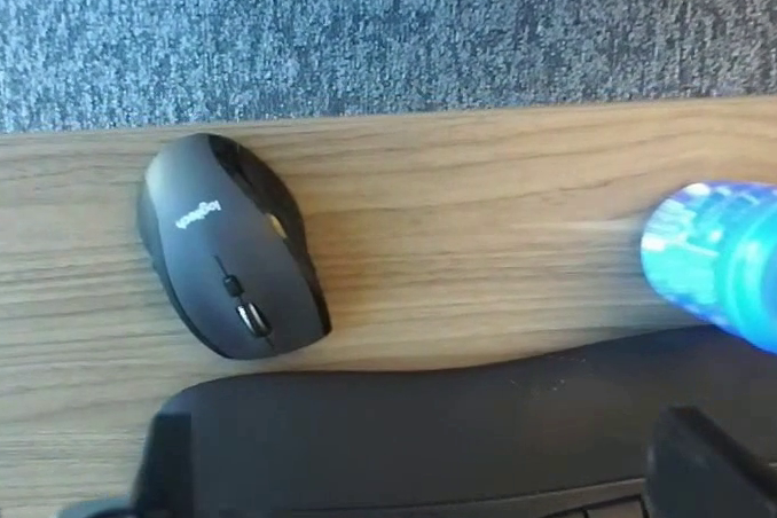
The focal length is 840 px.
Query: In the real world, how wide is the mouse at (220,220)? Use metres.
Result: 0.067 metres
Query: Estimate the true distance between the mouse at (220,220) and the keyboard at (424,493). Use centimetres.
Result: 15.1 centimetres
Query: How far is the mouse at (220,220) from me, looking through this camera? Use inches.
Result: 13.7 inches
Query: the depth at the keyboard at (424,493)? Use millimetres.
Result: 377 millimetres
